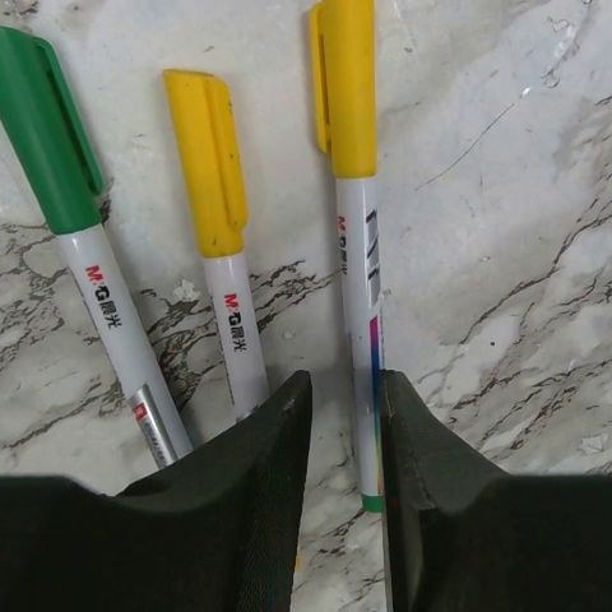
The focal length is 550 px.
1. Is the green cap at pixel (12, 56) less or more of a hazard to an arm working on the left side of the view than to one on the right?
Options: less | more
more
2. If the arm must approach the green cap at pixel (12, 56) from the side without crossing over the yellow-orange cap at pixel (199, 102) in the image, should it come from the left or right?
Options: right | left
left
